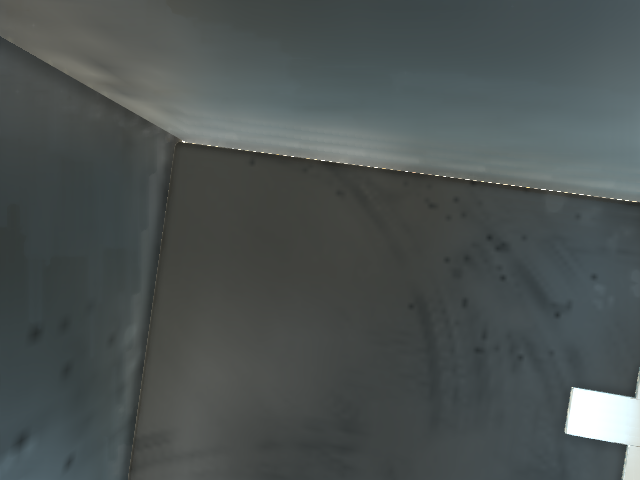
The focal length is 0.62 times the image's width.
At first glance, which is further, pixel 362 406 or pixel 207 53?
pixel 362 406

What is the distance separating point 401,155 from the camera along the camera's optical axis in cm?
17.3

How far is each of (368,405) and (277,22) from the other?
0.568ft

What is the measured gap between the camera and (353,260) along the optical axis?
0.20 meters

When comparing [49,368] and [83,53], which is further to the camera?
[49,368]

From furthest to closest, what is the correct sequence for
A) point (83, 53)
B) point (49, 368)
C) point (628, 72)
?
1. point (49, 368)
2. point (83, 53)
3. point (628, 72)

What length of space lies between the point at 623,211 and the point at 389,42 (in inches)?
6.61

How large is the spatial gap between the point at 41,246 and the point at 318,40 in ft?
0.36

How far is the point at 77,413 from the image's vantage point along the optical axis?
0.16 m

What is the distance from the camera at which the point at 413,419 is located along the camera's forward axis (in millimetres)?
194

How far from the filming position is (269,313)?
20.0 centimetres

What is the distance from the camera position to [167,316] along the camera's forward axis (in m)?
0.20

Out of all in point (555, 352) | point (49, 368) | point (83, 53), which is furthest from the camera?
point (555, 352)

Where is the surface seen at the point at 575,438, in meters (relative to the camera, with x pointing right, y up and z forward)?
(0.118, -0.092, 0.188)

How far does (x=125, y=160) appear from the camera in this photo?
169mm

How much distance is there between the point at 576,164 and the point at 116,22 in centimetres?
14.9

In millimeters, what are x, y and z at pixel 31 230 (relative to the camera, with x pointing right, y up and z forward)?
(-89, 3, 125)

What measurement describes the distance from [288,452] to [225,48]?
183 millimetres

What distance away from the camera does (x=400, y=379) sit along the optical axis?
19.5 cm

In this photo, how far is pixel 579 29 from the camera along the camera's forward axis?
2.53 inches

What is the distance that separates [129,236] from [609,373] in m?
0.23

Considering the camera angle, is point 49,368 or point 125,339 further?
point 125,339

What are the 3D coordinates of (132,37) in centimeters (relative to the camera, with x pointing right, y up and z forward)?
(-4.3, 4.6, 9.2)
